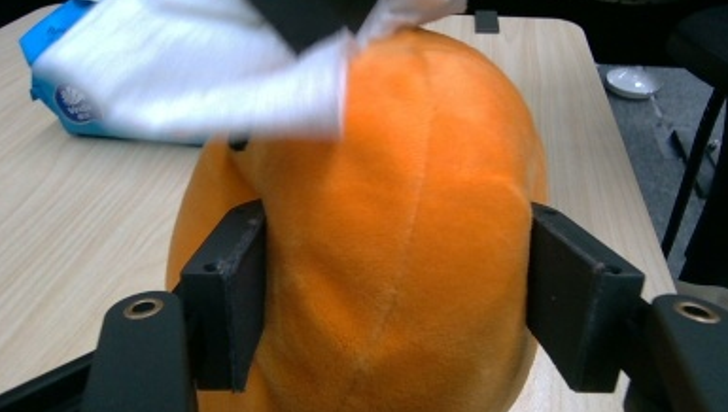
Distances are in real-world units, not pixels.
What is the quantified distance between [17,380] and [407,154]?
0.20 metres

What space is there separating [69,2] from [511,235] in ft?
1.04

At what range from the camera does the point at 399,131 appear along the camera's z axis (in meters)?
0.07

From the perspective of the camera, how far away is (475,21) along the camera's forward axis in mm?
388

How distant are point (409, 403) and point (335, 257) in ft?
0.10

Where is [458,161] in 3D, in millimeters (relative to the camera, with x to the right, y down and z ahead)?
(17, -8, 75)

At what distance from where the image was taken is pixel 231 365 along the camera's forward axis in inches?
2.69

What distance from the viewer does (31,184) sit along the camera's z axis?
0.25 m

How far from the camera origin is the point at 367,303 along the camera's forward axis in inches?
2.86

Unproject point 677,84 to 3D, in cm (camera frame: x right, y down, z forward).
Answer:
(109.2, -42.5, 144.0)

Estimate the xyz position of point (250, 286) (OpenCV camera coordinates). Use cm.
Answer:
(-2.1, 1.5, 7.5)

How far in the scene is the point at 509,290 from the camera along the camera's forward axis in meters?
0.08

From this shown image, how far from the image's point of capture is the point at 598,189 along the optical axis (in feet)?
0.76

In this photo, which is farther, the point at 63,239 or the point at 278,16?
the point at 63,239

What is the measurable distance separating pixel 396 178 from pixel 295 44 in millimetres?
37

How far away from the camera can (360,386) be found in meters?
0.07

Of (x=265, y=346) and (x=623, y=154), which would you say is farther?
(x=623, y=154)

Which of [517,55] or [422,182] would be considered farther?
[517,55]

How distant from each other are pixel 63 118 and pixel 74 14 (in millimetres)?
67

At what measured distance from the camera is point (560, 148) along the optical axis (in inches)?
10.10

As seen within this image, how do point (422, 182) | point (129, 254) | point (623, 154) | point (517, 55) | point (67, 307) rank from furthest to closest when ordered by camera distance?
point (517, 55)
point (623, 154)
point (129, 254)
point (67, 307)
point (422, 182)

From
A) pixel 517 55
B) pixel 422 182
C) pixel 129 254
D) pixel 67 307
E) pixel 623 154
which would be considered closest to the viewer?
pixel 422 182

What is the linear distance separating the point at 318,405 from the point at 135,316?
0.118 ft
